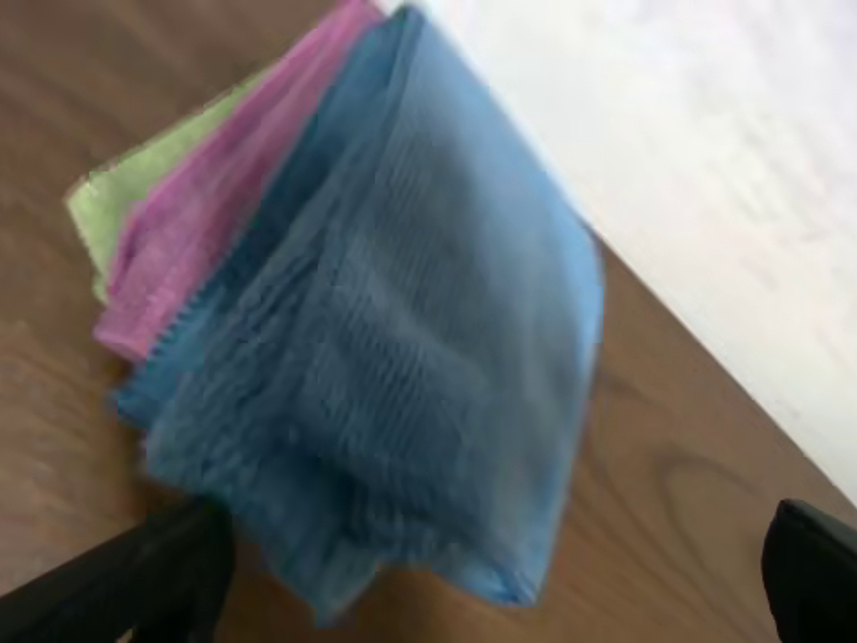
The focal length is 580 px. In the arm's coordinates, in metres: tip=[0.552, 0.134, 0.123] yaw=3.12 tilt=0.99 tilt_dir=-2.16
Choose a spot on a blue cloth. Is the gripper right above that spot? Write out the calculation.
Blue cloth: at (356, 393)
Going straight down, the gripper lands at: (344, 522)
Offset right in the picture ≈ -0.006 m (as if seen from straight overhead; perspective puts the point's pixel right of the landing spot)
Offset up in the picture ≈ 0.028 m
Picture right, in the arm's axes = (cos(yaw), sin(yaw)) = (cos(3.12), sin(3.12)) = (-1.000, 0.022)
Picture up, in the arm's axes = (-sin(yaw), cos(yaw)) = (-0.022, -1.000)
Move = offset right × picture right + offset up × picture up = -0.006 × (-1.000, 0.022) + 0.028 × (-0.022, -1.000) = (0.005, -0.028) m
Target = tip + move = (0.552, 0.134) + (0.005, -0.028) = (0.557, 0.106) m
Distance to move = √(0.005² + (-0.028)²) = 0.028 m
Lined up (within 0.02 m)? 0.028 ≥ 0.02, so no
